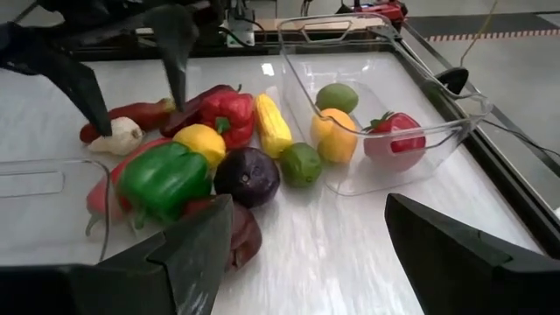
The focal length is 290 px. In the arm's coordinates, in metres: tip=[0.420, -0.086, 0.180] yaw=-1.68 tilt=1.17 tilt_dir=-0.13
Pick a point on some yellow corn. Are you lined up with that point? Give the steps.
Yellow corn: at (273, 124)
Going straight down, the gripper lands: below the picture
Error right in the picture ~ -0.017 m
Error up in the picture ~ 0.228 m
Picture right, in the arm's axes = (cos(yaw), sin(yaw)) = (cos(-1.68), sin(-1.68)) = (-0.109, -0.994)
Picture up, in the arm's axes = (-sin(yaw), cos(yaw)) = (0.994, -0.109)
Move = error right * picture right + error up * picture up = -0.017 * (-0.109, -0.994) + 0.228 * (0.994, -0.109) = (0.228, -0.008) m
Goal = tip + move = (0.420, -0.086) + (0.228, -0.008) = (0.648, -0.094) m
Length of the move = sqrt(0.228**2 + (-0.008)**2) = 0.228 m
Lined up (within 0.02 m)? 0.228 >= 0.02, so no
